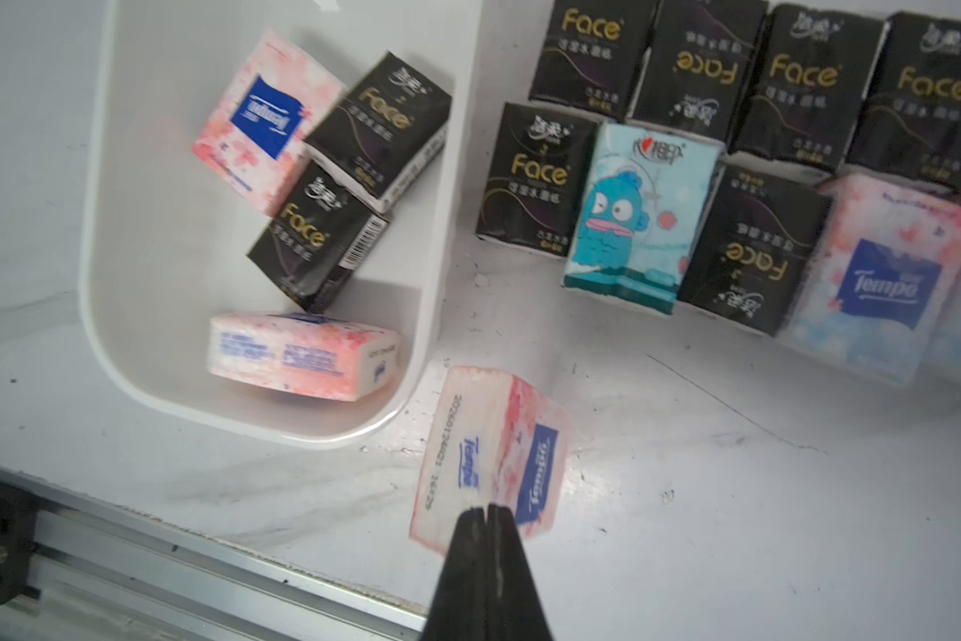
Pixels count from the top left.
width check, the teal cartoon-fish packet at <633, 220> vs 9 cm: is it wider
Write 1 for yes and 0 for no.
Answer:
0
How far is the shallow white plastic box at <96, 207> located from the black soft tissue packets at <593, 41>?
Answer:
About 24.1 cm.
